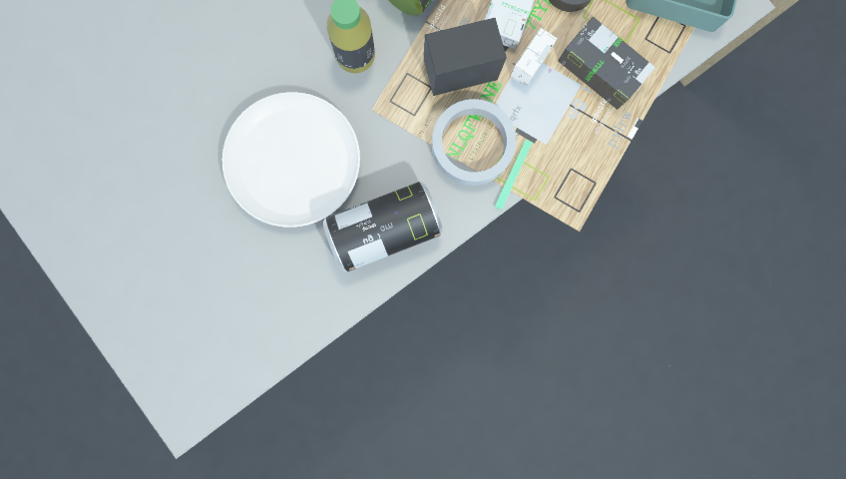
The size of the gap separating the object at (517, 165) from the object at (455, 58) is 8 cm.
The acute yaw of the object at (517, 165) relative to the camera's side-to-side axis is 65°.
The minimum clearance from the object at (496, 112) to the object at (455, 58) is 2 cm.
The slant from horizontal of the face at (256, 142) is 0°.
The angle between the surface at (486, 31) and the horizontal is 0°.
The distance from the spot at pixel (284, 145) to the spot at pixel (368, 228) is 16 cm.
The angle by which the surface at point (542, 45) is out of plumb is 90°.
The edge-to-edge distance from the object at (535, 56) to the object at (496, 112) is 5 cm.
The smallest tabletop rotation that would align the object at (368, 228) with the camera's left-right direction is 22°.
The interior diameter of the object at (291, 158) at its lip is 16 cm.
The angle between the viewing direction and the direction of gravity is 5°.
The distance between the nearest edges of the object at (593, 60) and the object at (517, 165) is 10 cm.
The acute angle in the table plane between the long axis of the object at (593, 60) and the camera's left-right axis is 40°.
